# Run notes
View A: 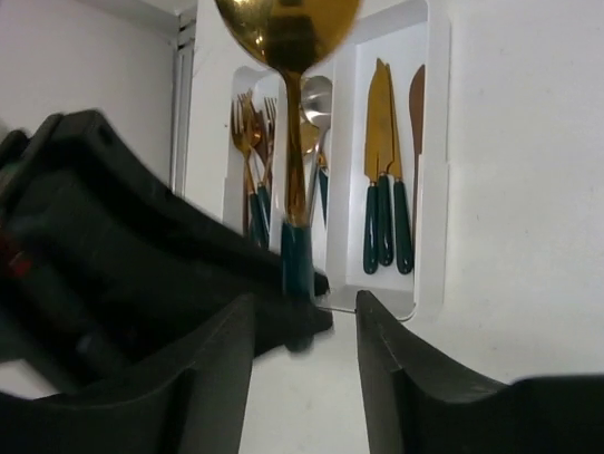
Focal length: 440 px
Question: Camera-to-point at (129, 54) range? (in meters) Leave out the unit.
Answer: 0.755

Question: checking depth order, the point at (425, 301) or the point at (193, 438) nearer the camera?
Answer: point at (193, 438)

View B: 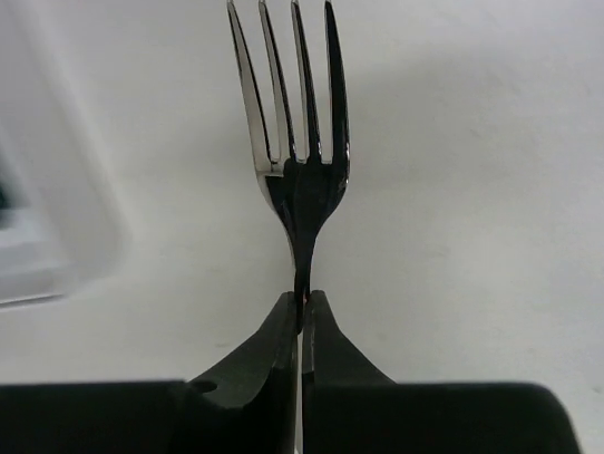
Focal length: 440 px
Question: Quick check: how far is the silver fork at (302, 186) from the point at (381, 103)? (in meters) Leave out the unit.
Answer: 0.071

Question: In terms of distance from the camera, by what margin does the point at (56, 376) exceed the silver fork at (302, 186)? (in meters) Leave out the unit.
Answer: 0.174

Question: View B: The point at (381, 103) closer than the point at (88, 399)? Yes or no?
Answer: no

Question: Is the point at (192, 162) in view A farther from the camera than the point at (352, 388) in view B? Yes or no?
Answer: yes

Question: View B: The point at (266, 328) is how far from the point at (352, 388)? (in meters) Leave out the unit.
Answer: 0.076

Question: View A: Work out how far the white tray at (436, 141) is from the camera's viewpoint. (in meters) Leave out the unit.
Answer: 0.362

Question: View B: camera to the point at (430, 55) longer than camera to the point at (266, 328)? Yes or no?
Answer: yes

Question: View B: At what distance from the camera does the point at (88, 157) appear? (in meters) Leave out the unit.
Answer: 0.225

